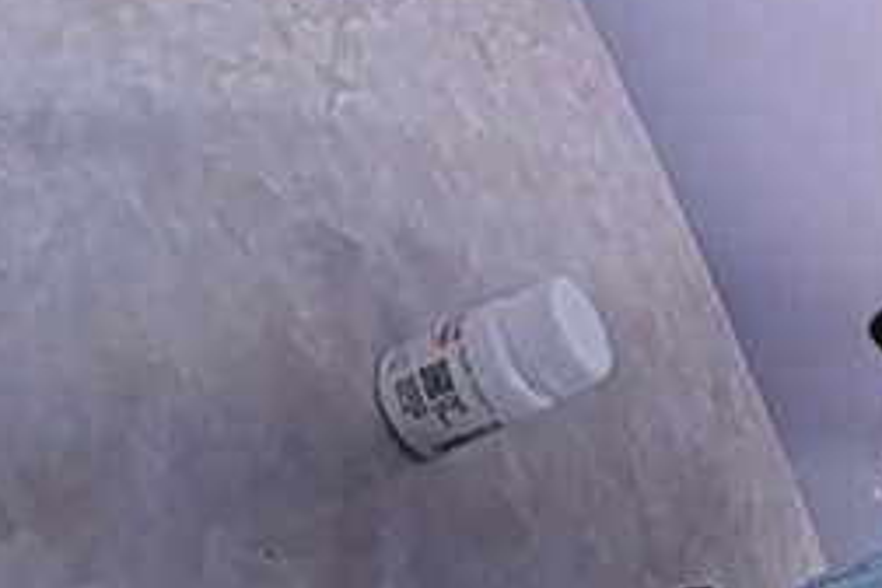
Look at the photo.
Does the white bottle at x=530, y=348 have a width larger than 1 centimetre? True or false? True.
Can u tell how long the white bottle at x=530, y=348 is
Use centimetres. 6 centimetres.
